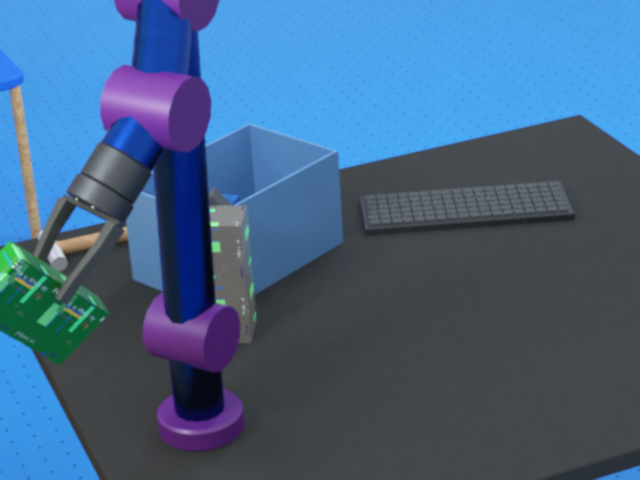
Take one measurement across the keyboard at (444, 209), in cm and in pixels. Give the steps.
Real span: about 35.8 cm
Endpoints: (363, 215), (569, 200)
Span in the image = sqrt((569 - 363)^2 + (215 - 200)^2) = 207 px
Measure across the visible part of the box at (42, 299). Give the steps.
Real span: about 9.5 cm
Endpoints: (17, 340), (60, 273)
Span in the image = sqrt((60 - 17)^2 + (340 - 273)^2) = 80 px
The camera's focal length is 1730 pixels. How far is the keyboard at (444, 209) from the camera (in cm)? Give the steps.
Distance from the camera = focal length * real span / span in the image = 1730 * 35.8 / 207 = 299.2 cm
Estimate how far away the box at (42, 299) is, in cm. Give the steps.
Distance from the camera = focal length * real span / span in the image = 1730 * 9.5 / 80 = 205.4 cm
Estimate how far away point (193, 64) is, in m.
2.181
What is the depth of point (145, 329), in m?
2.350
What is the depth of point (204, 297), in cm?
231.5
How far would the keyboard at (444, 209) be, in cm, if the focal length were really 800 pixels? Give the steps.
Distance from the camera = focal length * real span / span in the image = 800 * 35.8 / 207 = 138.4 cm
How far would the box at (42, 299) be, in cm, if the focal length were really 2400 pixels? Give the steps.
Distance from the camera = focal length * real span / span in the image = 2400 * 9.5 / 80 = 285.0 cm
